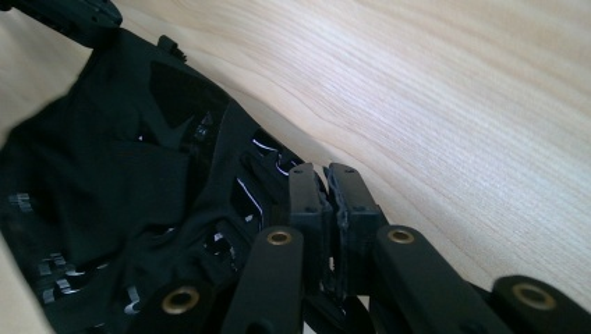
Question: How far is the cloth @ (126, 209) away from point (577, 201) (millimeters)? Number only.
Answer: 235

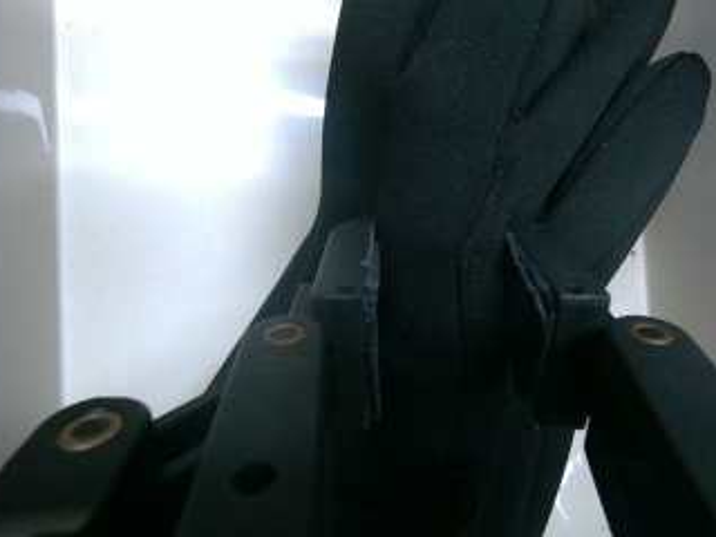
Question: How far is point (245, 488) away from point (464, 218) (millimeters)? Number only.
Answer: 62

